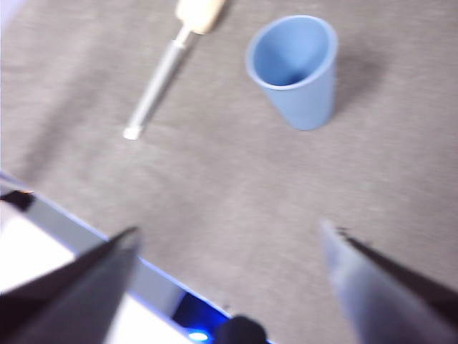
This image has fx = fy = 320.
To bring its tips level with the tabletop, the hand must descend 225 mm.
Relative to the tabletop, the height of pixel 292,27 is 96 mm.
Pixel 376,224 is 0 mm above the tabletop.
